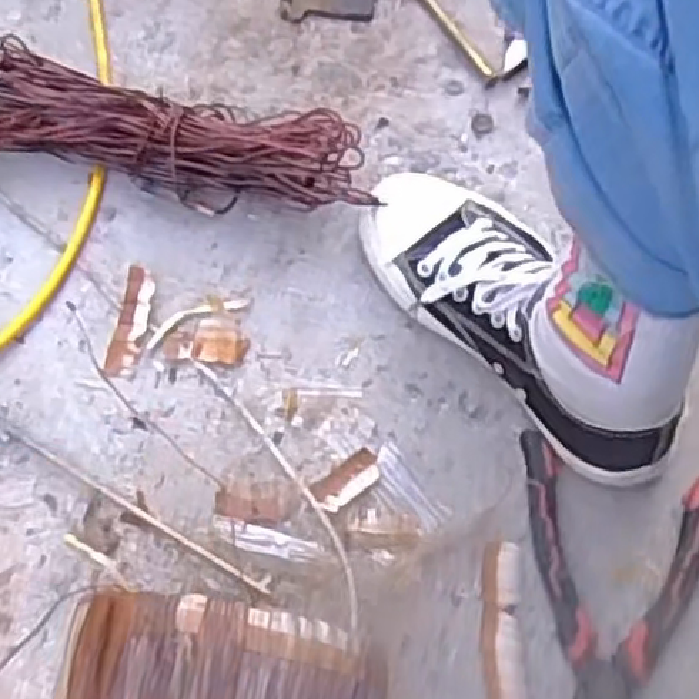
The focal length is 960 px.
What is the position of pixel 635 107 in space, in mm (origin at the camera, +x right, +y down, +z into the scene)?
(110, -94, 374)

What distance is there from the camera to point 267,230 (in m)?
0.68

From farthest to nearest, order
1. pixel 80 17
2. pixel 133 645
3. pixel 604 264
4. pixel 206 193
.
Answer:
pixel 80 17, pixel 206 193, pixel 604 264, pixel 133 645

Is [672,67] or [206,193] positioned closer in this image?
[672,67]

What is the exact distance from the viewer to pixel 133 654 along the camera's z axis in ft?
1.43

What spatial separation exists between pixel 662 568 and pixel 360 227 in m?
0.29

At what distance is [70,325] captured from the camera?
64.3cm

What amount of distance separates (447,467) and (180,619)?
24.5cm

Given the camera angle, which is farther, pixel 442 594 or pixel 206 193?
pixel 206 193

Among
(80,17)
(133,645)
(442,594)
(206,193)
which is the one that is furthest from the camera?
(80,17)

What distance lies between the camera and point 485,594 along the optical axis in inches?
23.46

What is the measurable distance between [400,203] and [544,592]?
26.4 cm

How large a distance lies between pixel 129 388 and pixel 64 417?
4.6 cm

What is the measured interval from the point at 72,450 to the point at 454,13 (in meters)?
0.45

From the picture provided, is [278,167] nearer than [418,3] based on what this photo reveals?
Yes

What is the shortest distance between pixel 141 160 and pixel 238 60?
5.31 inches

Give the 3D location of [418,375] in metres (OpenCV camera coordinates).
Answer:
(0.045, 0.017, 0.650)

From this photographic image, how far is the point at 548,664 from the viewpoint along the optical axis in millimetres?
589

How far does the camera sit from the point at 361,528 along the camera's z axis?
609mm

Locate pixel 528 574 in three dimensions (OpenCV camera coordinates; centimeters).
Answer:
(10.6, 13.4, 60.0)

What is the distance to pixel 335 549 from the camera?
60.2 cm

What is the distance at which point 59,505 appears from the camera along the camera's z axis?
23.96 inches

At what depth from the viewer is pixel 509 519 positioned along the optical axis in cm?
61.4
